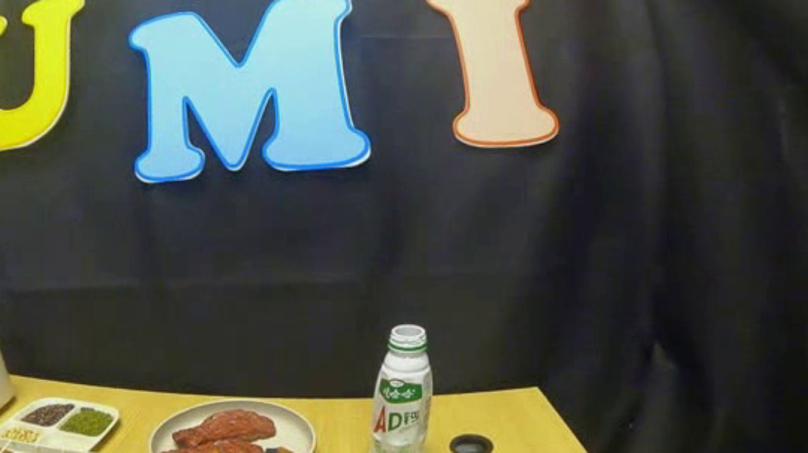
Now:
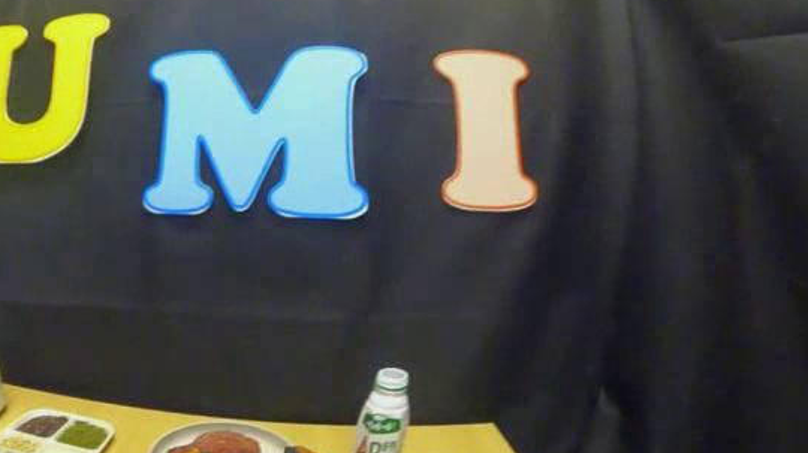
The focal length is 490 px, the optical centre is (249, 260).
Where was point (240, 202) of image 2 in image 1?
[233, 161]
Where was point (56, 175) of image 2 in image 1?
[47, 157]
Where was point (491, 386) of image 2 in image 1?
[530, 344]
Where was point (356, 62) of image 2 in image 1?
[340, 3]
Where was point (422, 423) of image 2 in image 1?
[453, 391]
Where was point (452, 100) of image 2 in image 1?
[450, 34]
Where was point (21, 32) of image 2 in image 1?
[1, 21]
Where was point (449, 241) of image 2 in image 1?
[467, 183]
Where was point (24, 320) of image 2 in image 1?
[28, 308]
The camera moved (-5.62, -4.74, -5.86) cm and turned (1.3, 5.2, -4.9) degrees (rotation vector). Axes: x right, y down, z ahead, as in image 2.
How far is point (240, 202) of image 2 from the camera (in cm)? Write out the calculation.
In image 1: (233, 161)
Lens distortion: too large to triangulate
Depth: about 73.3 cm
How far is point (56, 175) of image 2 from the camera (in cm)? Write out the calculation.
In image 1: (47, 157)
Lens distortion: too large to triangulate
Depth: about 77.5 cm
